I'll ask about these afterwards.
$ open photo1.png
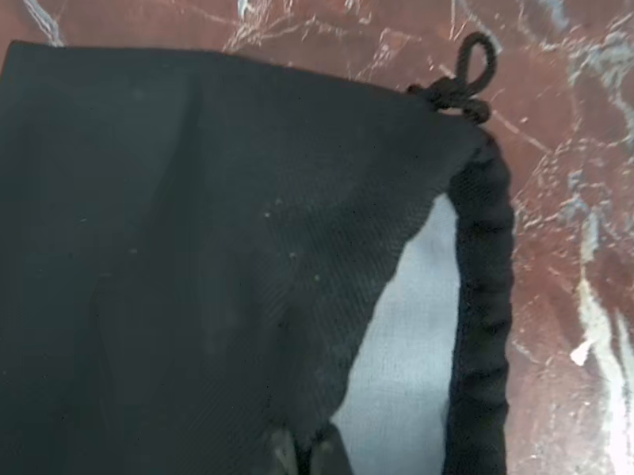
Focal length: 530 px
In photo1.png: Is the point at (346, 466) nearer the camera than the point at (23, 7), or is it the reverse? The point at (346, 466)
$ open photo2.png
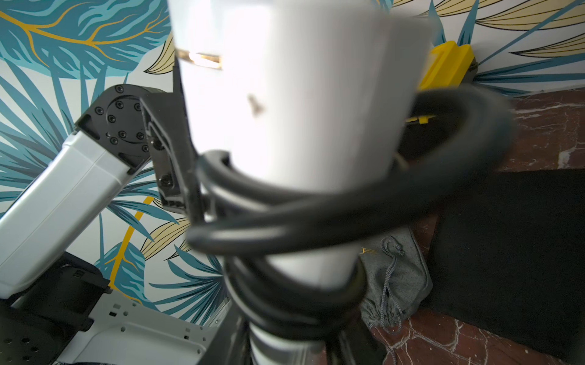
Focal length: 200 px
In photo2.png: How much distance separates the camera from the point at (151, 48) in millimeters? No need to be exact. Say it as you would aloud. Four hundred ninety-four millimetres
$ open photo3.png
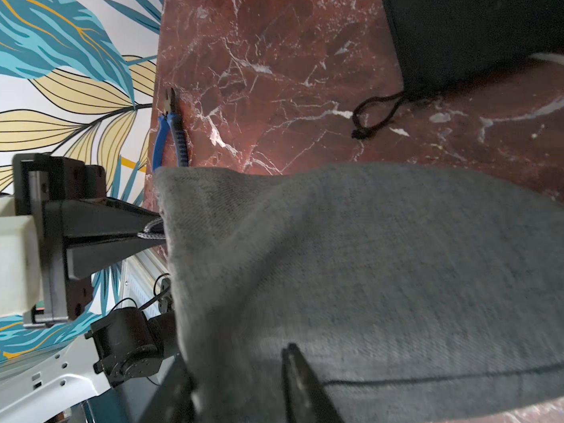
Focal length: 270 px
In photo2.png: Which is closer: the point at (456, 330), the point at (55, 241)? The point at (55, 241)
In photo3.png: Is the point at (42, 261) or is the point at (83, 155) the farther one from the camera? The point at (83, 155)
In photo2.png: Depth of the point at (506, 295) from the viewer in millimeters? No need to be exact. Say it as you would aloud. Two hundred sixty-six millimetres
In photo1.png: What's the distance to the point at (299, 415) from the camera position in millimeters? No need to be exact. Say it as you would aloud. Eighty-nine millimetres
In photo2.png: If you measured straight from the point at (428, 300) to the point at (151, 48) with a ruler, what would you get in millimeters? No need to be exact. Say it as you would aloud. Seven hundred forty-one millimetres
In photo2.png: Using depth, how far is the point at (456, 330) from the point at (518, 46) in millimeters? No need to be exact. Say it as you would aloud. Five hundred twelve millimetres
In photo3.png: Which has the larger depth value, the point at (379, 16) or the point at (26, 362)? The point at (26, 362)
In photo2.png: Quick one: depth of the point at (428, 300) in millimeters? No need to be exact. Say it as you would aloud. Three hundred sixteen millimetres
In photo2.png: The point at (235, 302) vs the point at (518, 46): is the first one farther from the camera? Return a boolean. False
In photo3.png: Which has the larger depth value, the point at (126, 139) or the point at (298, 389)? The point at (126, 139)
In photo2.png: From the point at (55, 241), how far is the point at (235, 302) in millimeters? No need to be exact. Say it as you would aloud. Two hundred sixty-two millimetres
